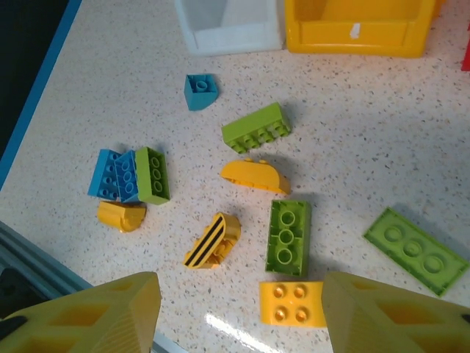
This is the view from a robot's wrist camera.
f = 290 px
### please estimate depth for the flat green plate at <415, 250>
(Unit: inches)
8.3 in

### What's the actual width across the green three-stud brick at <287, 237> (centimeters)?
3.6 cm

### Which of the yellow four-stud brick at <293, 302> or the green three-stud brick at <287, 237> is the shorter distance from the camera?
the yellow four-stud brick

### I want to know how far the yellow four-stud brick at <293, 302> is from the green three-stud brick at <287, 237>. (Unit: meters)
0.056 m

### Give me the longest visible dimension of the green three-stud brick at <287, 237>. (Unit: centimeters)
6.3 cm

